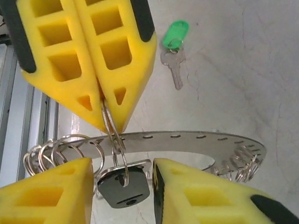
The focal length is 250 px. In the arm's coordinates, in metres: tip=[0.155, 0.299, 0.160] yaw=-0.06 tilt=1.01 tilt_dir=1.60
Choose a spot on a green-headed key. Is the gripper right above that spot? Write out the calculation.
Green-headed key: pixel (174, 38)
Where the gripper would land: (145, 204)
Offset right in the image ≈ 0.045 m
Offset up in the image ≈ 0.175 m
Image right, in the arm's axes = (cos(yaw), sin(yaw)) = (cos(-0.06), sin(-0.06)) = (0.998, -0.060)
Image up, in the arm's axes = (-sin(yaw), cos(yaw)) = (0.060, 0.998)
Move = offset right · image right + offset up · image up = 0.045 · (0.998, -0.060) + 0.175 · (0.060, 0.998) = (0.055, 0.172) m
Target = tip + move = (0.155, 0.299) + (0.055, 0.172) = (0.210, 0.471) m
Length of the move = √(0.055² + 0.172²) = 0.181 m
Lined up (within 0.02 m)? 0.181 ≥ 0.02, so no
